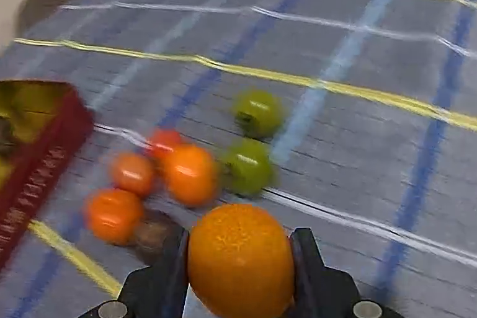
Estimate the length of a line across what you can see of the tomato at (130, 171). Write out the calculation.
Physical span ~ 3.3 cm
Opposite edges: (111, 164), (154, 181)
Apparent span = sqrt((154 - 111)**2 + (181 - 164)**2) = 46 px
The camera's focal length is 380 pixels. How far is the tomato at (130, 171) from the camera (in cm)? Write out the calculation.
Distance = focal length * physical span / apparent span = 380 * 3.3 / 46 = 27.3 cm
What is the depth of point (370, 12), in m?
0.385
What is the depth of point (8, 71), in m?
0.495
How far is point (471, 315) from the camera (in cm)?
16.2
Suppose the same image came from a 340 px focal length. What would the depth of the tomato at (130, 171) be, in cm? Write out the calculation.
Distance = focal length * physical span / apparent span = 340 * 3.3 / 46 = 24.4 cm
